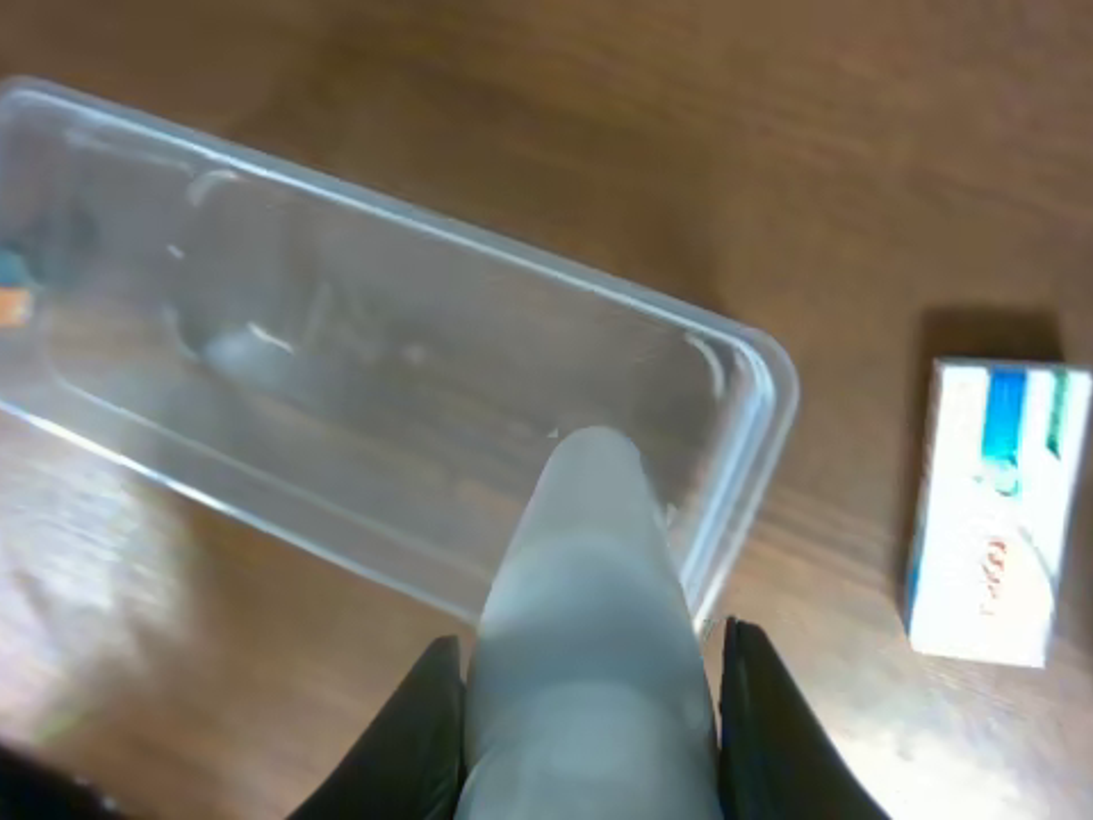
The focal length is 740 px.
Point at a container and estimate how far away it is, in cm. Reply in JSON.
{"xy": [308, 349], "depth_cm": 37.6}
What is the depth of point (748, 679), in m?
0.08
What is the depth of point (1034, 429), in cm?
28.5
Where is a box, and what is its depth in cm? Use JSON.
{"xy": [1009, 406], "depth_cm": 28.6}
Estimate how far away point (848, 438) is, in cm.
32.7
